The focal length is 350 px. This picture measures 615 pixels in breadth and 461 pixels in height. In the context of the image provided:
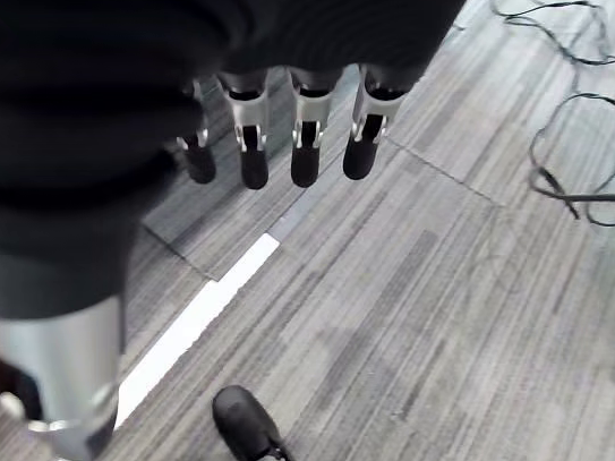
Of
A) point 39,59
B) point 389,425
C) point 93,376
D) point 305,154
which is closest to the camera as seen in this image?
point 39,59

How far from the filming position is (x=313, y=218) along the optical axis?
2.240ft

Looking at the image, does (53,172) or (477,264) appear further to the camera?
(477,264)

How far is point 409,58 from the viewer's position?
0.089 m

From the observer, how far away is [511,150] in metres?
0.799

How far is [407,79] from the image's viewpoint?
108 mm

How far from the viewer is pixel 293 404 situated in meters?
0.545

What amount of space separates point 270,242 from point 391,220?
242mm

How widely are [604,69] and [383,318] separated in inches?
35.71

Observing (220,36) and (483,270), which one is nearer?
(220,36)

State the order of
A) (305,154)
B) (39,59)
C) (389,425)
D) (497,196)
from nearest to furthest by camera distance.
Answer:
(39,59) < (305,154) < (389,425) < (497,196)

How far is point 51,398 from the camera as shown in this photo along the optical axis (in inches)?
2.56

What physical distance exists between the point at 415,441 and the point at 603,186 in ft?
2.190

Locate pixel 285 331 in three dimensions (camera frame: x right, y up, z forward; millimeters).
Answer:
(-37, -172, 591)

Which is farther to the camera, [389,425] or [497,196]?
[497,196]

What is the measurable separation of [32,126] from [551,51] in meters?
1.220

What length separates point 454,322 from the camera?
0.631 meters

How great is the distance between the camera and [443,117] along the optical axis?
817 millimetres

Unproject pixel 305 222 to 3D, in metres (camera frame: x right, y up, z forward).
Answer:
(-0.004, 0.014, 0.676)

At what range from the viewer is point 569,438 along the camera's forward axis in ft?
1.844

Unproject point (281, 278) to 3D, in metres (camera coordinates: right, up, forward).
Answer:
(-0.047, -0.086, 0.627)

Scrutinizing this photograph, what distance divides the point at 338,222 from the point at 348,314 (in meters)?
0.177
